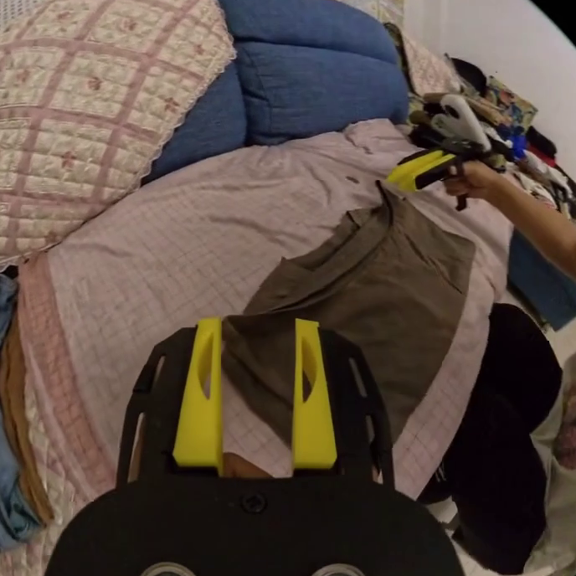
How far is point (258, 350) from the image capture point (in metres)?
0.43

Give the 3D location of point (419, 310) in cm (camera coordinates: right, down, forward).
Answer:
(32.0, 4.5, 52.5)

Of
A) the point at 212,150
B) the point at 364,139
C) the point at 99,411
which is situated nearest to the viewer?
the point at 99,411

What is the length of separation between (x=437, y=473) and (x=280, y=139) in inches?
55.84

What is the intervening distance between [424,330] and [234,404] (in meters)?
0.45

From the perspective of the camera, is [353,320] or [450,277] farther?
[450,277]

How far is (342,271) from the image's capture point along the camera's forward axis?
57.8 cm

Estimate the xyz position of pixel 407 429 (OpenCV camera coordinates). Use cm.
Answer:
(24.1, 26.1, 37.3)

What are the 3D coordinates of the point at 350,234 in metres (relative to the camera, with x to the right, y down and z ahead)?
(0.184, -0.160, 0.680)

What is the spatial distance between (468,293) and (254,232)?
657 mm

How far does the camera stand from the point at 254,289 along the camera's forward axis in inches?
21.26

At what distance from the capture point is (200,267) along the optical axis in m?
0.57

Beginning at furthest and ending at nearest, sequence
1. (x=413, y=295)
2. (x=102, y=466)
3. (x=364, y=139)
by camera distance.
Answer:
(x=364, y=139) → (x=413, y=295) → (x=102, y=466)

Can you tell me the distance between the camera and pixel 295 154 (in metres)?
1.04

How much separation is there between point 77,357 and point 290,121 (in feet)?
4.26

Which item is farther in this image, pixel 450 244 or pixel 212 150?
pixel 212 150

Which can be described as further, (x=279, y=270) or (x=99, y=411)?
(x=279, y=270)

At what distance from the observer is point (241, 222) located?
2.227 ft

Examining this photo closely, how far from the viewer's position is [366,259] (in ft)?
2.00

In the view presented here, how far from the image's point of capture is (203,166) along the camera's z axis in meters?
0.86

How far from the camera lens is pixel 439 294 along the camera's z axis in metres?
0.57

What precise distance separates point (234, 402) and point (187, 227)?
51.7cm

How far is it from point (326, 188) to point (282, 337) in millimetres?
632
